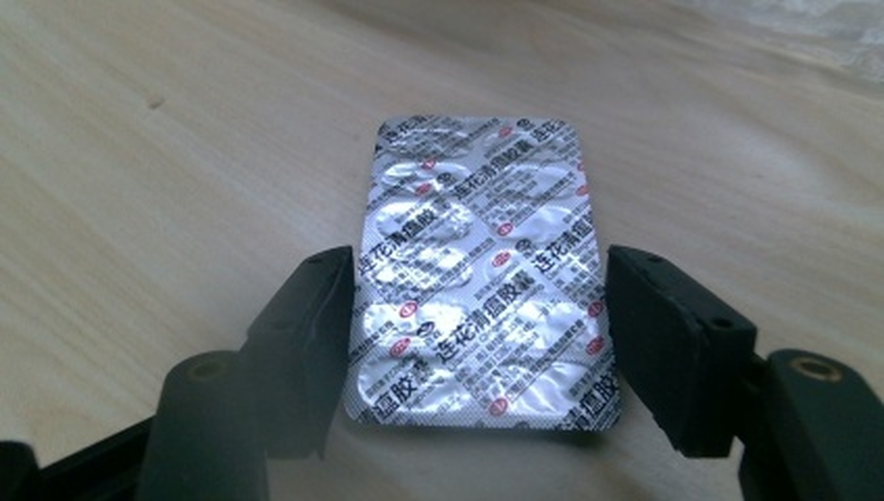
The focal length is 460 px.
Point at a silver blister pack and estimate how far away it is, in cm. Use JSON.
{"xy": [482, 351], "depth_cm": 8.5}
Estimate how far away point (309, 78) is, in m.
0.157
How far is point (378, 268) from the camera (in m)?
0.093
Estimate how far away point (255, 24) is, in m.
0.173
